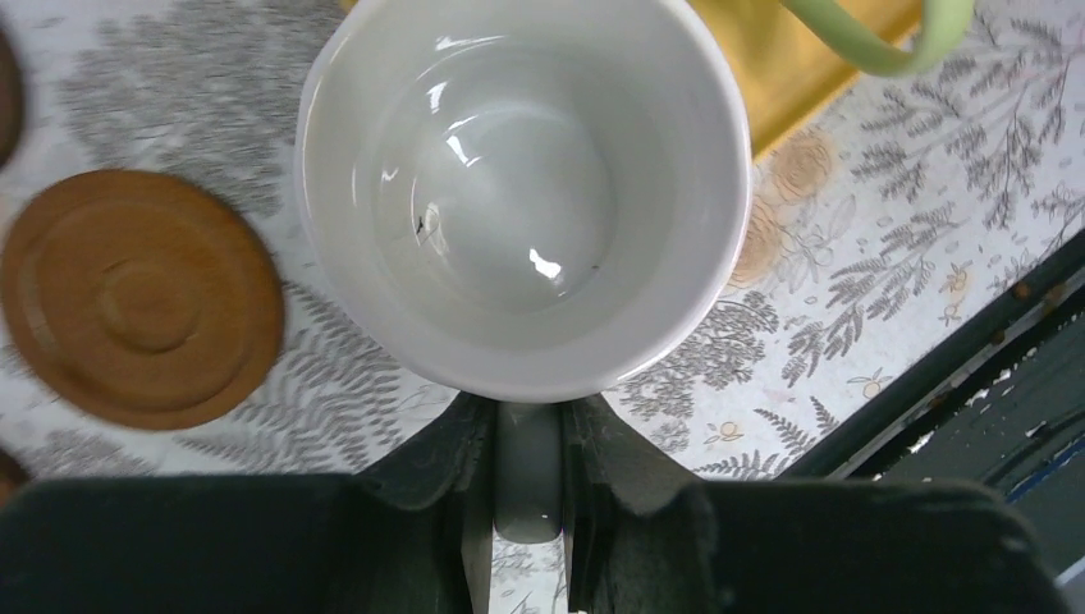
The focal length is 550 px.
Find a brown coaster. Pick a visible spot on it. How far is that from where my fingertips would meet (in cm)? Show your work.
Where the fingertips would meet: at (537, 382), depth ≈ 14.9 cm
Brown coaster: at (141, 293), depth ≈ 22.5 cm
Forward = object depth − fingertip depth = 22.5 − 14.9 = 7.6 cm
Right of the fingertips ≈ -16.5 cm
Down from the fingertips ≈ -2.7 cm
Distance = √(forward² + right² + down²) = √(7.6² + (-16.5)² + (-2.7)²) = 18.4 cm
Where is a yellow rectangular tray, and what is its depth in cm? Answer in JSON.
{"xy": [792, 76], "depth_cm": 22.8}
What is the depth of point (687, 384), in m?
0.259
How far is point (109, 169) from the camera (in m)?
0.213
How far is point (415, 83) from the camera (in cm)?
10.6
